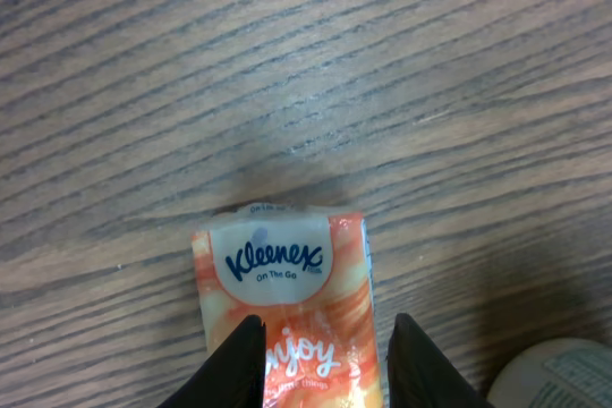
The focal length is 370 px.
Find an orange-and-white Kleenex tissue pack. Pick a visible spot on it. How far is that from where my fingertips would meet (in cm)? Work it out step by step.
Where the fingertips would meet: pixel (319, 335), depth ≈ 9.5 cm
Orange-and-white Kleenex tissue pack: pixel (280, 254), depth ≈ 10.6 cm
Forward = object depth − fingertip depth = 10.6 − 9.5 = 1.1 cm
Right of the fingertips ≈ -1.1 cm
Down from the fingertips ≈ -1.9 cm
Straight-line distance = √(forward² + right² + down²) = √(1.1² + (-1.1)² + (-1.9)²) = 2.5 cm
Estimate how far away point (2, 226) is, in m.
0.123
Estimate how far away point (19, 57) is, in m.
0.121
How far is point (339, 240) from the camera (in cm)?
10.7
